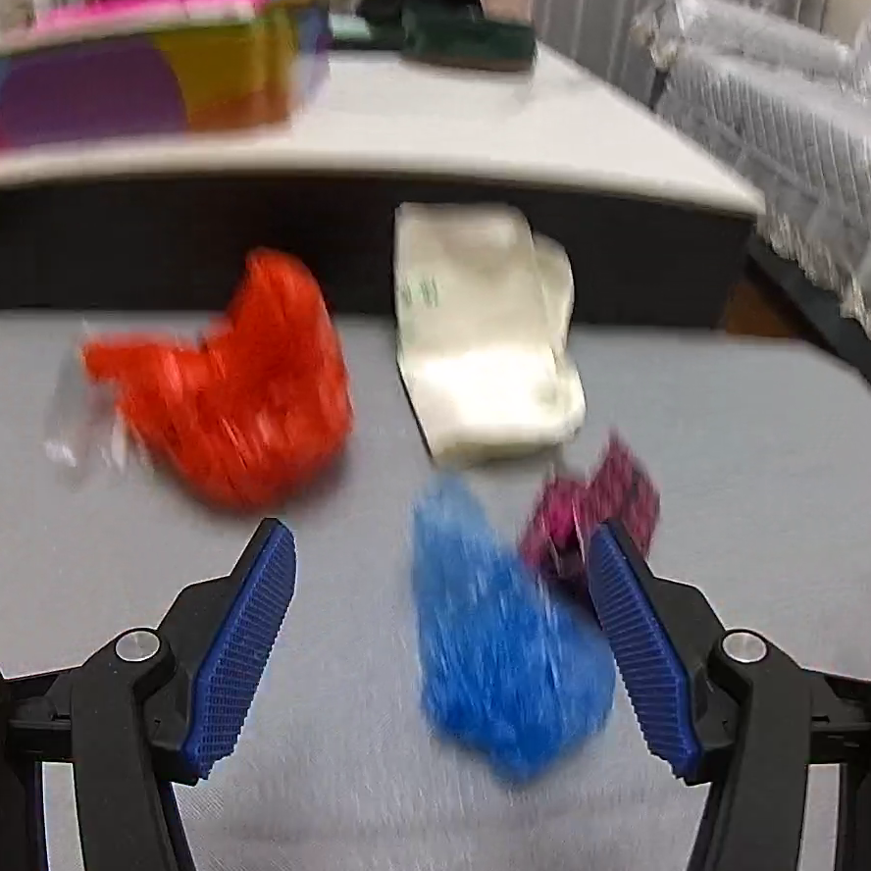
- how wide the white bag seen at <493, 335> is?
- 96 millimetres
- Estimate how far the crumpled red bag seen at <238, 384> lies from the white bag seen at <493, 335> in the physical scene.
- 149 millimetres
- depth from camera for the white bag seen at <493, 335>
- 322 millimetres
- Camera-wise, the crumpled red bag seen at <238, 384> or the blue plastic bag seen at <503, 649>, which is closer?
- the blue plastic bag
